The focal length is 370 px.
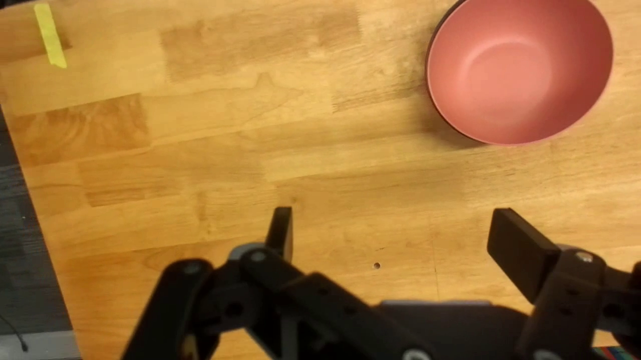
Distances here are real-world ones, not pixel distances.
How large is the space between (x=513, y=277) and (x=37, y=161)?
0.672 meters

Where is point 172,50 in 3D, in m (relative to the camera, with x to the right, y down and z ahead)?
(-0.206, -0.181, 0.506)

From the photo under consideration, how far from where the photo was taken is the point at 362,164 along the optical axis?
0.504m

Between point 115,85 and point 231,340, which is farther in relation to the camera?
point 231,340

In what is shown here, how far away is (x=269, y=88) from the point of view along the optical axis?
1.637 feet

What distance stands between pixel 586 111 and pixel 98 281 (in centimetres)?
70.7

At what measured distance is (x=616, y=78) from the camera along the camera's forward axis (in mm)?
441

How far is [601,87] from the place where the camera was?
14.01 inches

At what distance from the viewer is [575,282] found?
0.310 ft

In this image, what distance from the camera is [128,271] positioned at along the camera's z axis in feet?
1.929

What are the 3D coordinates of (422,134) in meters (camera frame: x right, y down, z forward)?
(0.132, -0.063, 0.485)

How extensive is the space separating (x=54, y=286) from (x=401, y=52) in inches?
69.49

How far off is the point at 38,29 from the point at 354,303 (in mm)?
651

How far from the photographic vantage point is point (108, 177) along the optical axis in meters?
0.559

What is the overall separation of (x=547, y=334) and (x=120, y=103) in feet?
1.923

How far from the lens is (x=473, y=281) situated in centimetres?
51.6

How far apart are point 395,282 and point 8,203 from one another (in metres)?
1.715

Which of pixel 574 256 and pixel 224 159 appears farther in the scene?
pixel 224 159

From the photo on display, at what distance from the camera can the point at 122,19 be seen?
19.93 inches

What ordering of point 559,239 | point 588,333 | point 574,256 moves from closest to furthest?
point 588,333, point 574,256, point 559,239

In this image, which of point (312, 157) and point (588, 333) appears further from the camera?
point (312, 157)

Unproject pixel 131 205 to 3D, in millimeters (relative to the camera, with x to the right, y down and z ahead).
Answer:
(-291, 36, 563)

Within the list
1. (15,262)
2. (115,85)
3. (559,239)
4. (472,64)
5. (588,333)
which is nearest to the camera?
(588,333)
